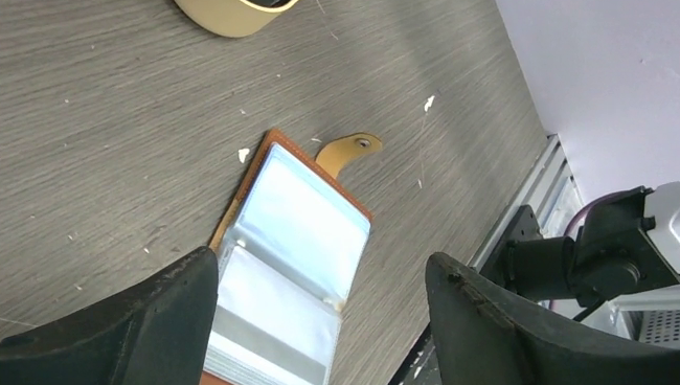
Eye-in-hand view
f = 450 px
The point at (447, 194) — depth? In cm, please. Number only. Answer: 43.3
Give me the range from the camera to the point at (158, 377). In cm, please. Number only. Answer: 9.4
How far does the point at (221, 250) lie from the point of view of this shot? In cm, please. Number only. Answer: 23.7
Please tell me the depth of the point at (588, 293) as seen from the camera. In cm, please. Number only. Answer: 40.2
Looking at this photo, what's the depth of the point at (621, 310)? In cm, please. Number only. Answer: 75.7
